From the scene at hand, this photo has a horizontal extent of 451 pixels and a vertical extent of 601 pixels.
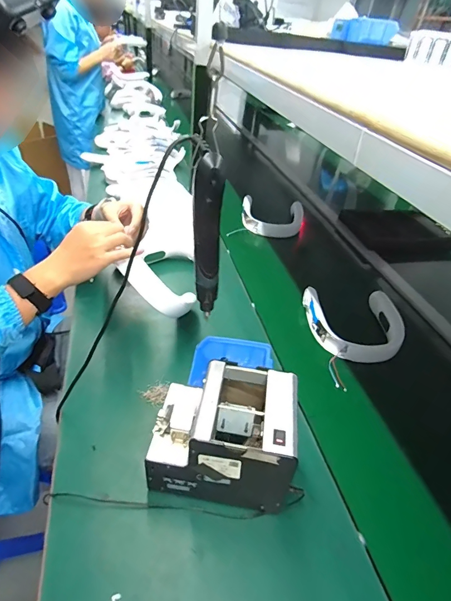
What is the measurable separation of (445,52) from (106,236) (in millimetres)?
1247

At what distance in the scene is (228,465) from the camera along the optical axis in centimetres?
44.6

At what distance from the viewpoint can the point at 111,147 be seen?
1.717 m

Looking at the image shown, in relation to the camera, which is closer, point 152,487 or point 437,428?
point 152,487

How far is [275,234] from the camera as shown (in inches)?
47.91

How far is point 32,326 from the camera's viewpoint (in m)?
0.768

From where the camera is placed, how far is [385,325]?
0.851m

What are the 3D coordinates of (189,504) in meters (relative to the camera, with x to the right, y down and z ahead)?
(-0.049, 0.281, 0.512)

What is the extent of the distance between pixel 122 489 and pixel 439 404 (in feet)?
3.047

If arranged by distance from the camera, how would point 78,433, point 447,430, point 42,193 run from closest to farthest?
point 78,433 < point 42,193 < point 447,430

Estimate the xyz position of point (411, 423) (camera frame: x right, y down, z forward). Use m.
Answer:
(0.555, 0.366, 1.109)

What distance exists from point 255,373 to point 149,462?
0.179 m

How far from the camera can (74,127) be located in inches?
85.94

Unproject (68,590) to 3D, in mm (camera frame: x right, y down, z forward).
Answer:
(-178, 329, 422)

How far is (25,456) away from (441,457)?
1.040 meters

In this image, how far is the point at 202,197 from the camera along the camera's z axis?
17.40 inches

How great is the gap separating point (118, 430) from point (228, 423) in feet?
0.715

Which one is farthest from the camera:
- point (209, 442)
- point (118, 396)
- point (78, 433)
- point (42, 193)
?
point (42, 193)

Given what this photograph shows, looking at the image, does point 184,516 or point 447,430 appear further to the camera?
point 447,430

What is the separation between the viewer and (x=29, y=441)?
71.1 cm

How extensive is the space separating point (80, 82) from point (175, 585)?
7.996 feet

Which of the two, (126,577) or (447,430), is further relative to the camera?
(447,430)

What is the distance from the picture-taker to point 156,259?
3.189 feet
